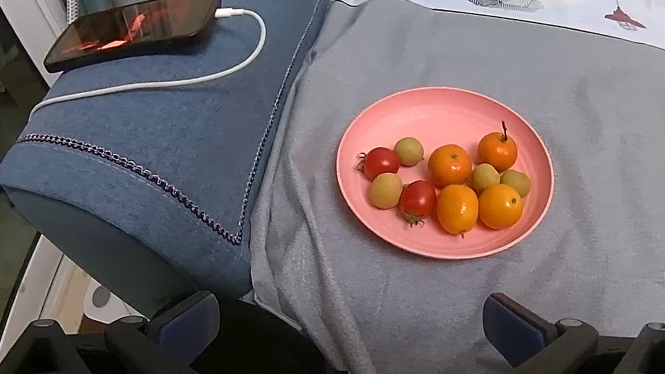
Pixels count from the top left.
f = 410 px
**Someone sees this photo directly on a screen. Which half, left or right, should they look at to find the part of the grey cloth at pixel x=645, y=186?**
right

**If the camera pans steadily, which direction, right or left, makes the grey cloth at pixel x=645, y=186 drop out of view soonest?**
left

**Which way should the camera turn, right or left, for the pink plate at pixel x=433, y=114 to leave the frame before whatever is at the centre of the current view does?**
left

